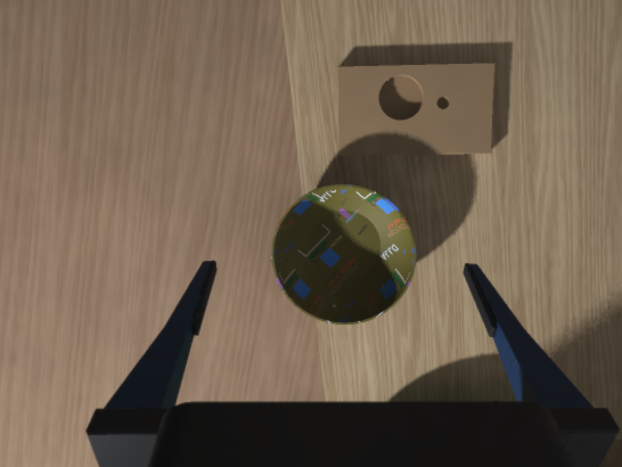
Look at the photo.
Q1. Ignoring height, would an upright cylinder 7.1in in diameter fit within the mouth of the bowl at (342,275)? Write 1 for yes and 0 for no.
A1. 0

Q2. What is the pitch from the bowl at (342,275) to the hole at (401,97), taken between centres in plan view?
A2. 4.0in.

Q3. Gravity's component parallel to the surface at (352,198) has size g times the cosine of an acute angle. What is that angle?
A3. 52°.

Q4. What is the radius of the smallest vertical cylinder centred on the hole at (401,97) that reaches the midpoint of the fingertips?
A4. 2.8in.

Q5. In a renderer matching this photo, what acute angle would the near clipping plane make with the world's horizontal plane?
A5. 14°.

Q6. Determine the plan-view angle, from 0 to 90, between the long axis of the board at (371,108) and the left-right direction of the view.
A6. 1°.

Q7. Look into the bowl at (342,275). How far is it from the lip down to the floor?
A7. 1.1in.

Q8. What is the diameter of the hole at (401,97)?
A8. 1.1in.

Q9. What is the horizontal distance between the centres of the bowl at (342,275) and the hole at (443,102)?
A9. 4.3in.

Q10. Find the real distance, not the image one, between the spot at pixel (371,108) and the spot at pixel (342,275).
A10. 4.4in.

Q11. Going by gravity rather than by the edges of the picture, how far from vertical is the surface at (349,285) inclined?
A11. 62°.

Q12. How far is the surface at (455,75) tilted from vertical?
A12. 90°.

